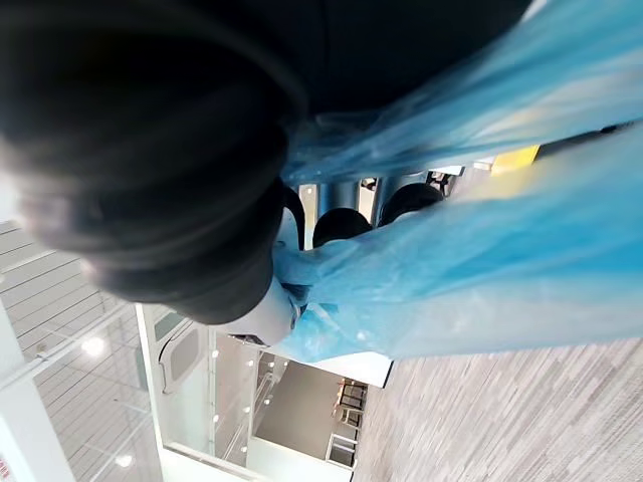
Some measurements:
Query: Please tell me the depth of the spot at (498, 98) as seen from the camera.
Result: 6.1 centimetres.
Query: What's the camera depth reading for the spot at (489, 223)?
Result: 7.3 centimetres.
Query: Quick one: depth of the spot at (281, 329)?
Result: 9.5 centimetres.
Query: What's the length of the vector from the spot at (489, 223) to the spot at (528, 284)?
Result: 1.8 centimetres.
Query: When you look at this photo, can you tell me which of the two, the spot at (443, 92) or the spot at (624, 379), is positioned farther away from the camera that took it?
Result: The spot at (624, 379).
